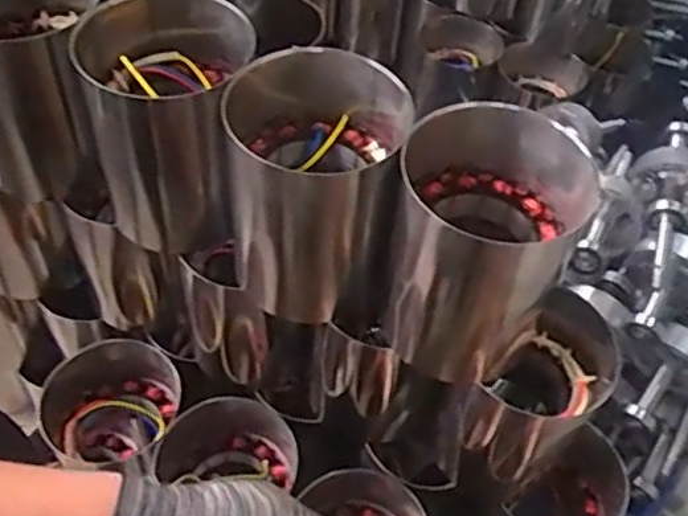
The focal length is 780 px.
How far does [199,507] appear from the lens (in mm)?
467

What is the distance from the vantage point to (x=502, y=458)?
2.201ft

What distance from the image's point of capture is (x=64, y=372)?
0.746 meters

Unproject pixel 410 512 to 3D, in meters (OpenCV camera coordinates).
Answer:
(0.062, 0.235, 0.736)

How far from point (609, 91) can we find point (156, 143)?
2.509 feet

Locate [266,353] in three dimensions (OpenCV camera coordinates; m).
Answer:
(-0.075, 0.093, 0.770)

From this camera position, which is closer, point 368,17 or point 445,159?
point 445,159

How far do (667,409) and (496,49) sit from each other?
1.801 feet

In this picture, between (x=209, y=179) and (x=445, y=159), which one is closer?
(x=445, y=159)

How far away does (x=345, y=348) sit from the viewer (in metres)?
0.668

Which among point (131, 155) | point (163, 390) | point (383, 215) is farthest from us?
point (163, 390)

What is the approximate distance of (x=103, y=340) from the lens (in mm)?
748

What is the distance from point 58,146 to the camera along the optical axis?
2.068 ft

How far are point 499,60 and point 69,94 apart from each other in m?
0.656

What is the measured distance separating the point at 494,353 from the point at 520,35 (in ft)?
2.076

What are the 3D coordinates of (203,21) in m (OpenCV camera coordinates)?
(-0.109, -0.183, 0.599)

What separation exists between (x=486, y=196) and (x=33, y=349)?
0.644 metres

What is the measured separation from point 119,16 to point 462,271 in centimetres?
31.6

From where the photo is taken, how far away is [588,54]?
3.654 ft

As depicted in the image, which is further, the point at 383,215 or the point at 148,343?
the point at 148,343

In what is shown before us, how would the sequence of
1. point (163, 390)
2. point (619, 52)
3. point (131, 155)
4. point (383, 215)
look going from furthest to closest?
point (619, 52), point (163, 390), point (131, 155), point (383, 215)

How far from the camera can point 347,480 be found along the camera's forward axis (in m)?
0.754

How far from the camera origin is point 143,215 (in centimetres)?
64.1
